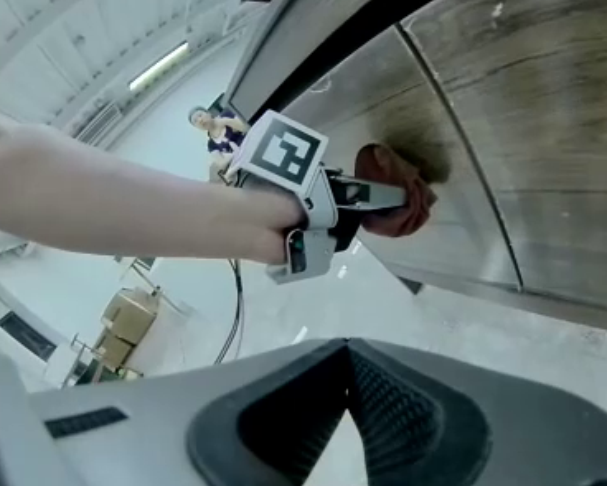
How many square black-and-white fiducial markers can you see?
There is one square black-and-white marker.
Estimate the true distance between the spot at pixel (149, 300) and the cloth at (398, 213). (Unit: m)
Approximately 4.27 meters.
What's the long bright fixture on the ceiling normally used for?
It's normally used to light the room.
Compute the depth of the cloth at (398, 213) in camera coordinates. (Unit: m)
Approximately 0.28 meters.
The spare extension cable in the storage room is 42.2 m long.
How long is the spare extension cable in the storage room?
42.2 m
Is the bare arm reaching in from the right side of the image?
No, the arm comes in from the left side.
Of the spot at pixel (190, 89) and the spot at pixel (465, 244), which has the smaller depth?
The spot at pixel (465, 244).
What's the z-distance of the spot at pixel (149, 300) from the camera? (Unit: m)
Approximately 3.64 meters.
